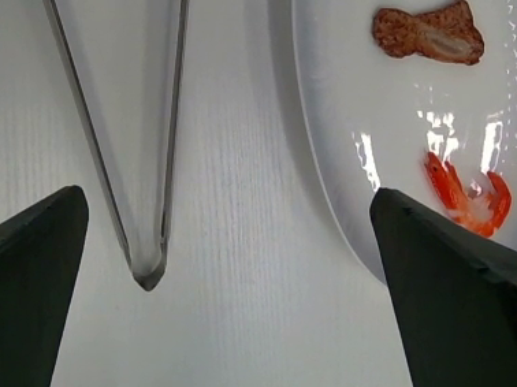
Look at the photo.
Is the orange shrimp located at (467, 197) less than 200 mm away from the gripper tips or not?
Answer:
No.
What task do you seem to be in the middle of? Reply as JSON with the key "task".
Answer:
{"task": "handling food pieces on a plate, possibly with tongs"}
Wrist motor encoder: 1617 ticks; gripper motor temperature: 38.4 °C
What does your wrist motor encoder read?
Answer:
My wrist motor encoder reads 1617 ticks.
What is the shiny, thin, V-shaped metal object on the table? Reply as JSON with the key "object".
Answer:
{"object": "a pair of metal tongs, by the look of it"}
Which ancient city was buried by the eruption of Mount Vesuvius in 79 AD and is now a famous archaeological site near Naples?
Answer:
Pompeii was buried by that eruption.
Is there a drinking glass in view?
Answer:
No, there isn't.
